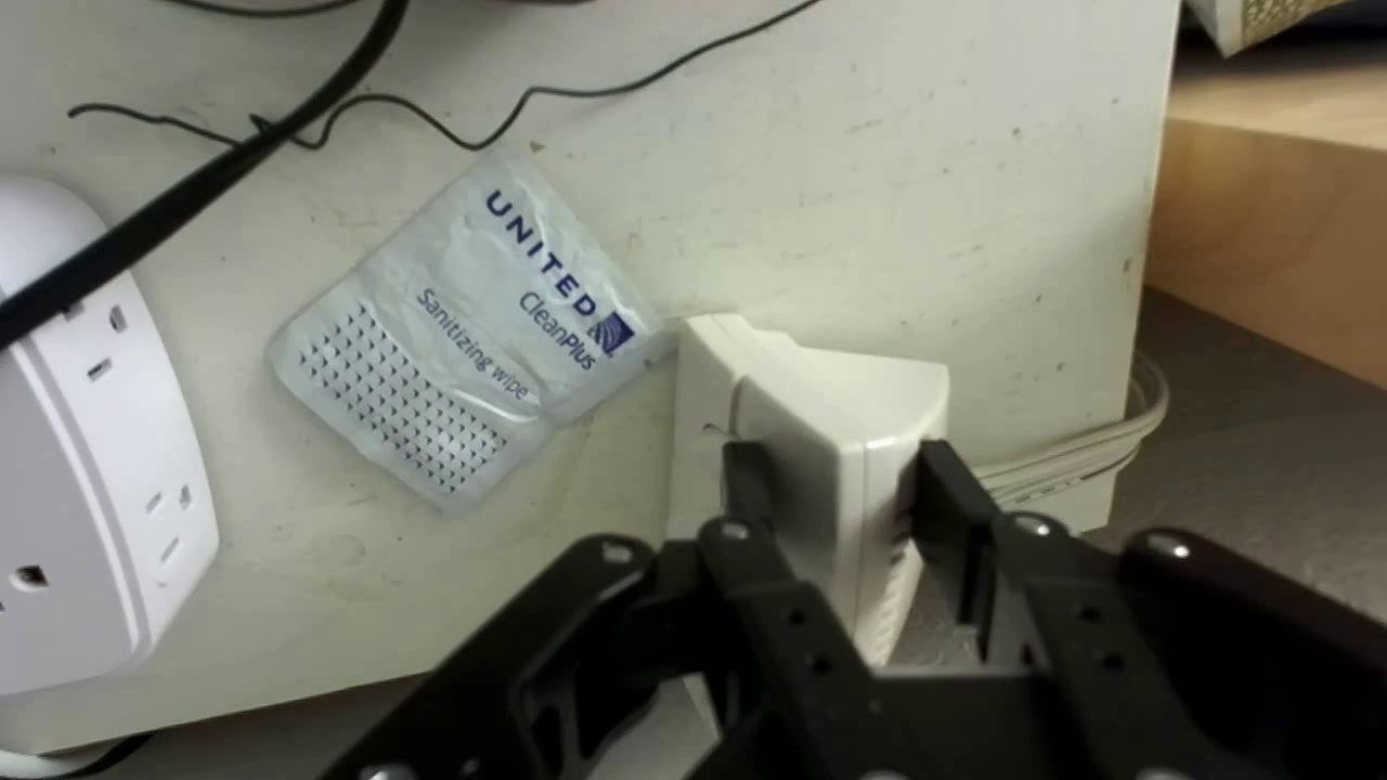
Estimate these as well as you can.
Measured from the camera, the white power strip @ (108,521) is 6.4in away.
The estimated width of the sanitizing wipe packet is 3.1in.
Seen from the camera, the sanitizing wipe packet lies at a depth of 7.4in.
